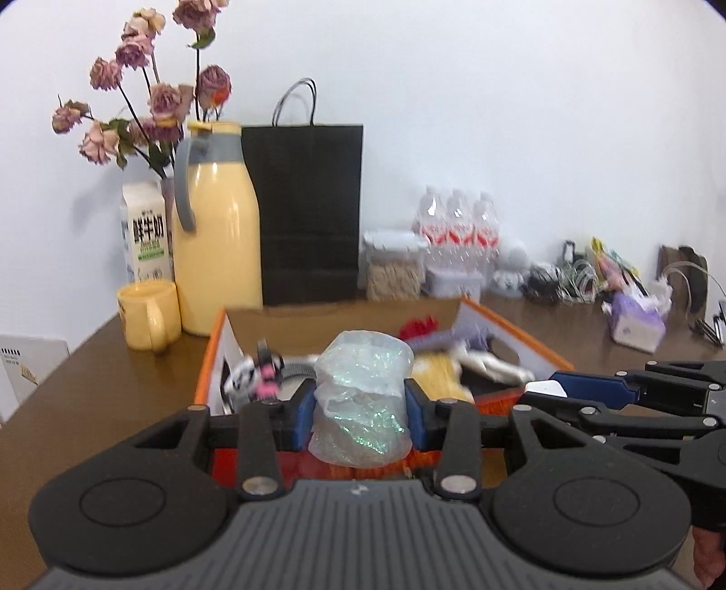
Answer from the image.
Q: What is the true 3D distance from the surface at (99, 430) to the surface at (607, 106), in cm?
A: 126.4
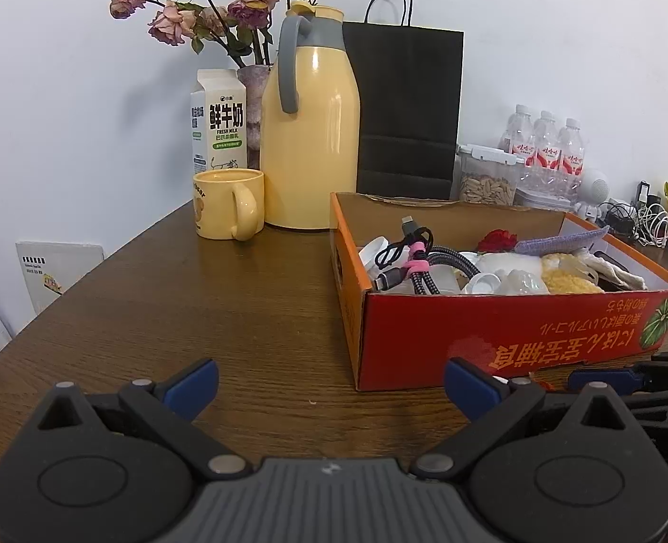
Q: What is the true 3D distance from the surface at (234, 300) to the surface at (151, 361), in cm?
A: 10.0
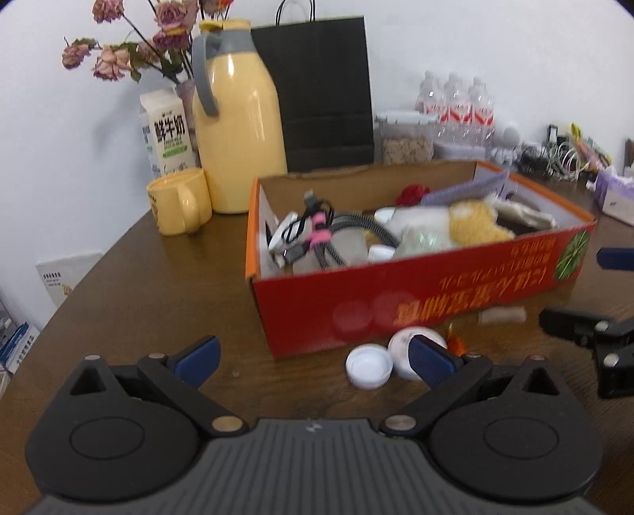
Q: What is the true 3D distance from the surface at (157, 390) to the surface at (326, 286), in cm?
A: 11.2
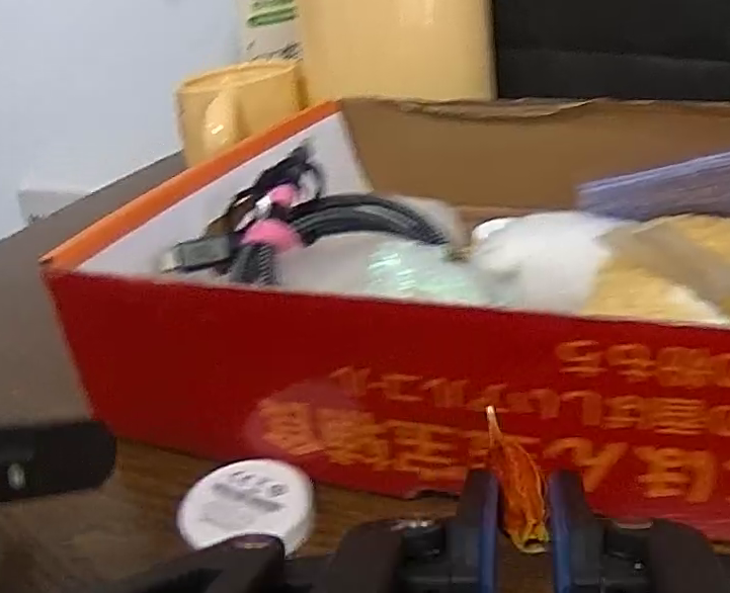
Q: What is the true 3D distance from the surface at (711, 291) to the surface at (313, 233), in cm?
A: 15.4
